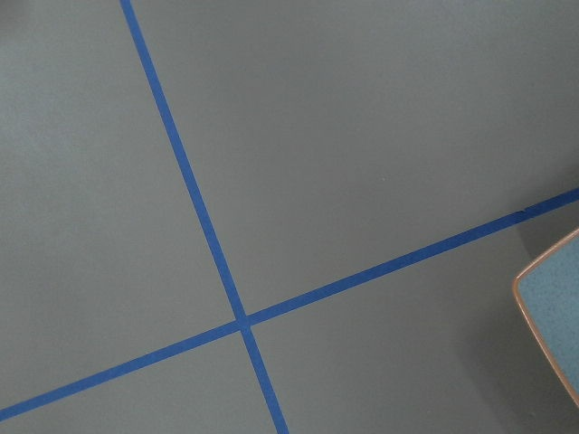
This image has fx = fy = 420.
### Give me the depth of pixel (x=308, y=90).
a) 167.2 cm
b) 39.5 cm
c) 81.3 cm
b

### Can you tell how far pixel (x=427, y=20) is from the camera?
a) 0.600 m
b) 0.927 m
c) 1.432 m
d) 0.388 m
d

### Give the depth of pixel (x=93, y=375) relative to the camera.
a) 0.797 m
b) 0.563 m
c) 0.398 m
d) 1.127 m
c

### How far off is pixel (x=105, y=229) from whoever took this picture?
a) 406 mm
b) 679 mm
a

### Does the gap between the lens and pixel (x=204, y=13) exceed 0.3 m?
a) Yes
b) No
a

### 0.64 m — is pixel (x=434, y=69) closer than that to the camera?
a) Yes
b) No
a

